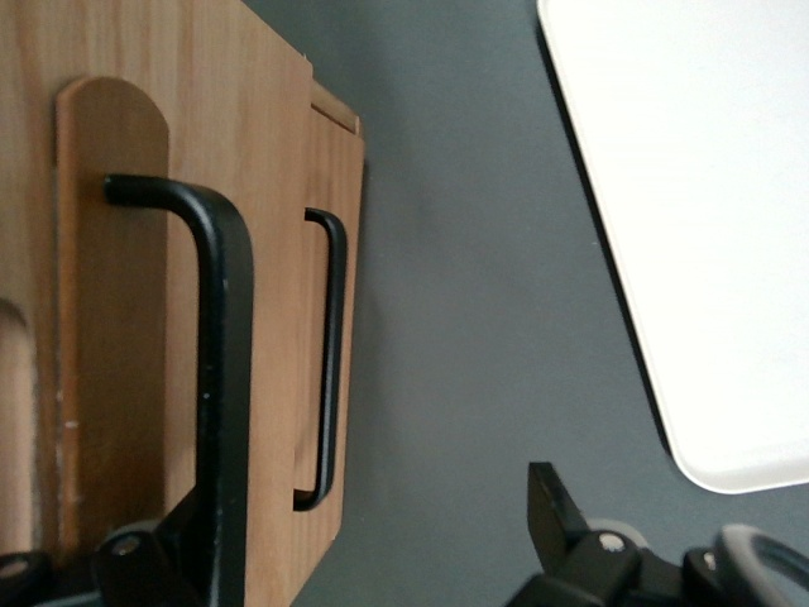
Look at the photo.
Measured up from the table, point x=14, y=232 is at twenty-nine centimetres.
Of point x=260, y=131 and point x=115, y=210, point x=115, y=210 is higher.
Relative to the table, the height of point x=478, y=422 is zero centimetres.
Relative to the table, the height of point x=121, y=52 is twenty-six centimetres.
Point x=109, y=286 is twenty-seven centimetres above the table.
